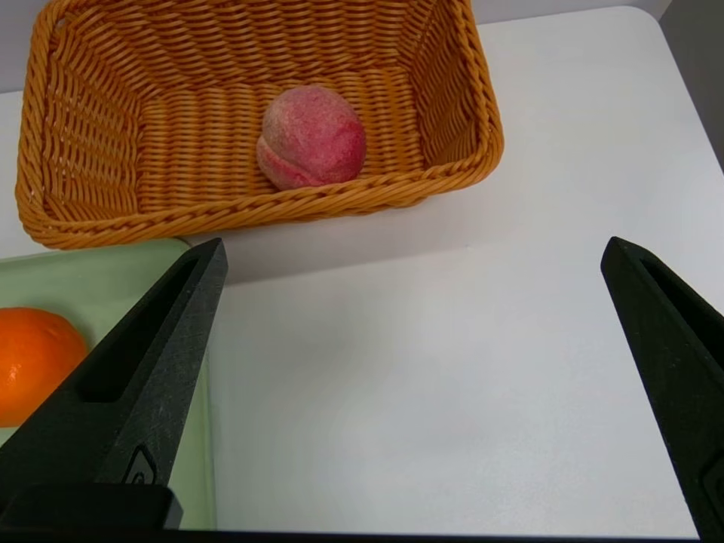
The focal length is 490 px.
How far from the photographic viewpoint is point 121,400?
0.07 m

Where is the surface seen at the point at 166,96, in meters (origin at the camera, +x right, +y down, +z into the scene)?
(-0.161, -0.145, 0.406)

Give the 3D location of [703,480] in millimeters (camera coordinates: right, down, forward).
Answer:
(57, 35, 80)

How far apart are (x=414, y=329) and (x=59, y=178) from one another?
25.4cm

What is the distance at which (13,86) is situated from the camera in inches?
16.86

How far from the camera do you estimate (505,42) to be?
1.413 feet

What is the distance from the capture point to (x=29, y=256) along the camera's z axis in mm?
367

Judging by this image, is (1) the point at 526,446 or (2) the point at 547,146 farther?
(2) the point at 547,146

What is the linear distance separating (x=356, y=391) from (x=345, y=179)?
143mm

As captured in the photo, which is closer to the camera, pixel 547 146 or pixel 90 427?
pixel 90 427

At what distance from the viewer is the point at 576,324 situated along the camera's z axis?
1.123 feet

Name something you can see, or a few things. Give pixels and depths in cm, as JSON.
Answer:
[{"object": "peach", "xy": [313, 136], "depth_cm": 30.6}, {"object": "tan basket", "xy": [111, 113], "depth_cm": 37.4}]

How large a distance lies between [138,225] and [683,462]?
28.2cm

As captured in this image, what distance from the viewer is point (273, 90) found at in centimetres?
40.4

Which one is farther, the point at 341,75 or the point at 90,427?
the point at 341,75

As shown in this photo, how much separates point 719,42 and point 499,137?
0.48 m

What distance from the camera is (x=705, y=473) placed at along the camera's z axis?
0.258 feet

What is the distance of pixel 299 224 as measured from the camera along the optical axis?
1.245ft
